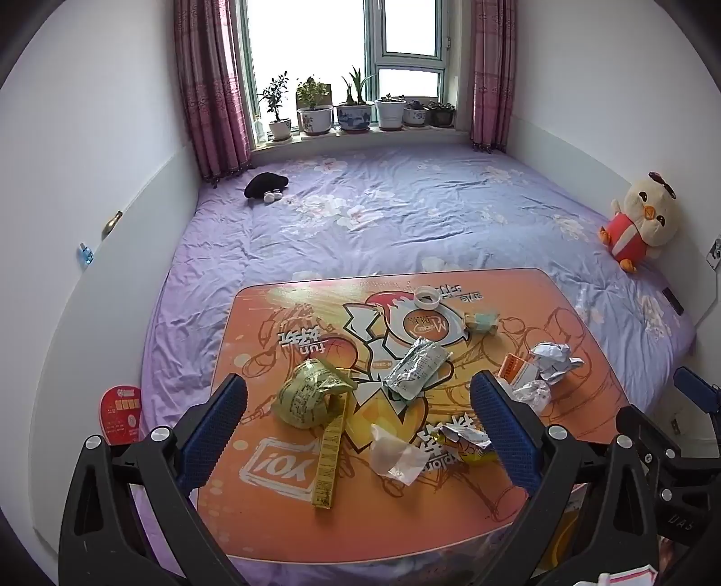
Which one's further back, the spot at x=324, y=411 or the spot at x=283, y=276? The spot at x=283, y=276.
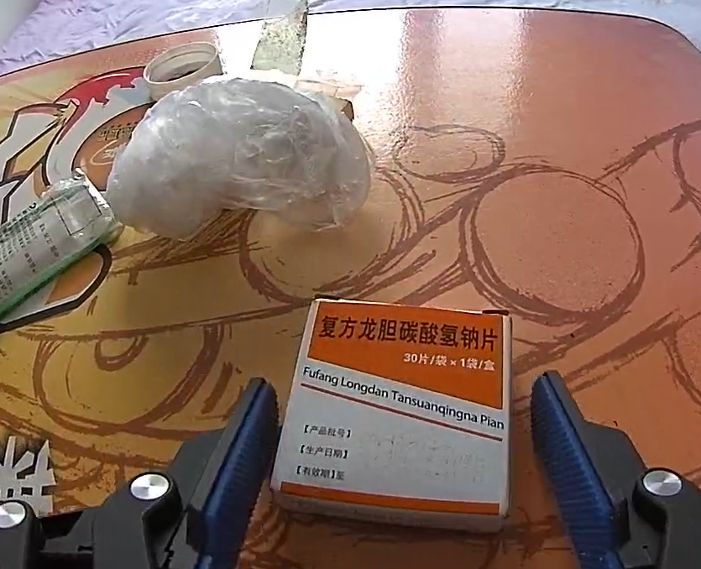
Which one's further back, the spot at x=16, y=187 or the spot at x=82, y=44? The spot at x=82, y=44.
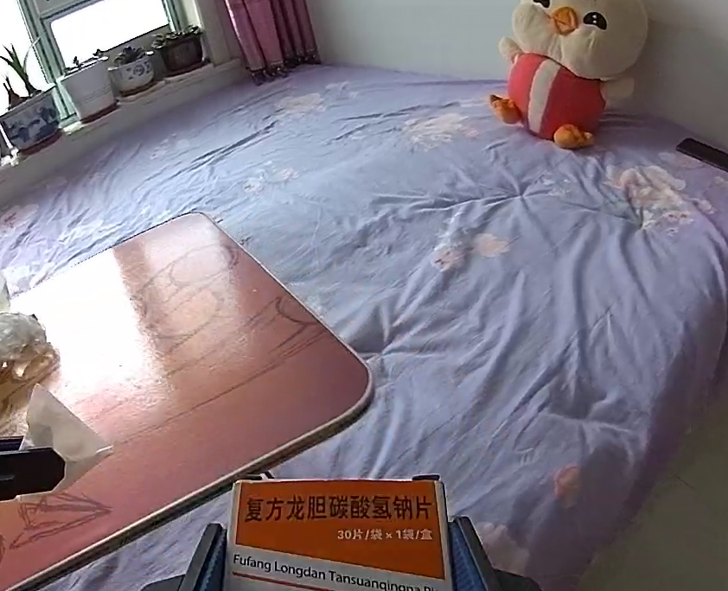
Which one's further back, the spot at x=516, y=96 or the spot at x=327, y=461? The spot at x=516, y=96.
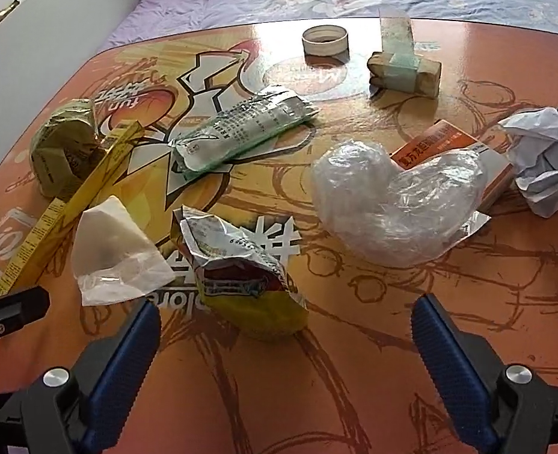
Which one's further back, the spot at x=490, y=117 or the spot at x=35, y=50? The spot at x=35, y=50.
